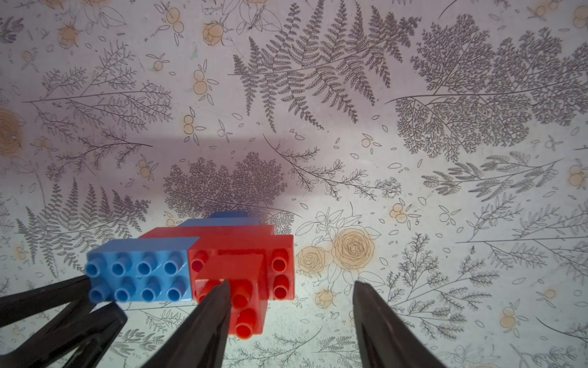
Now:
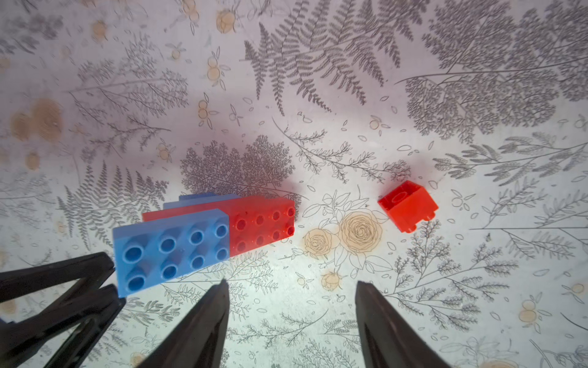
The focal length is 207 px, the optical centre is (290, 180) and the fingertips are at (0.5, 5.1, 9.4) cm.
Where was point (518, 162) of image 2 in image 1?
[498, 179]
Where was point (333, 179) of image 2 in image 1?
[325, 196]
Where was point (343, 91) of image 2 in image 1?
[335, 109]
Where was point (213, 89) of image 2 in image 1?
[200, 104]
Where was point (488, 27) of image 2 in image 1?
[470, 52]
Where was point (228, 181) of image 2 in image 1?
[216, 199]
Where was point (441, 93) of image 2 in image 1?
[428, 113]
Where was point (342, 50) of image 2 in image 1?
[334, 68]
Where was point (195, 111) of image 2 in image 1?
[180, 126]
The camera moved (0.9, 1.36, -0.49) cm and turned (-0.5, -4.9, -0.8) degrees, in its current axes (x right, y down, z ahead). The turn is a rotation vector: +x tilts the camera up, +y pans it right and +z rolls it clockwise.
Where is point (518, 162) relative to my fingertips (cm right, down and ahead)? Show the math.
Same point in image 1: (498, 179)
Lens distortion: small
Without the rotation = (498, 179) rotated by (0.5, 4.9, 0.8) degrees = (537, 180)
Shift in x = 537 - 518 = 19 px
Pixels from centre = 537 - 290 = 247 px
Depth = (focal length * move right - pixels from centre * move ahead) / shift = (207 * 0.9 - 247 * (-0.49)) / 19 = (186.3 - (-121.03)) / 19 = 307.33 / 19 = 16.2 cm
Right of the camera: about 18.0 cm
Down from the camera: about -1.3 cm
Offset = (right, down, depth) - fingertips = (18.0, -1.3, 16.2) - (0.5, 5.1, 9.4) = (17.5, -6.4, 6.8) cm
Between the fingers? no
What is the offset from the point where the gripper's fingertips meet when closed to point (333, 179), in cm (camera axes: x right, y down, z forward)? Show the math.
Same point in image 1: (325, 196)
Lens distortion: small
Without the rotation = (325, 196) rotated by (0.5, 4.9, 0.8) degrees = (343, 195)
Shift in y = 195 - 179 = 16 px
Pixels from centre = 195 - 180 = 15 px
Depth = (focal length * move down - pixels from centre * move ahead) / shift = (207 * 1.36 - 15 * (-0.49)) / 16 = (281.52 - (-7.35)) / 16 = 288.87 / 16 = 18.1 cm
Right of the camera = (x - centre x) * depth / focal length = (333 - 290) * 18.1 / 207 = 3.8 cm
Down from the camera = (y - centre y) * depth / focal length = (179 - 180) * 18.1 / 207 = -0.1 cm
Offset = (right, down, depth) - fingertips = (3.8, -0.1, 18.1) - (0.5, 5.1, 9.4) = (3.3, -5.2, 8.7) cm
Between the fingers? no
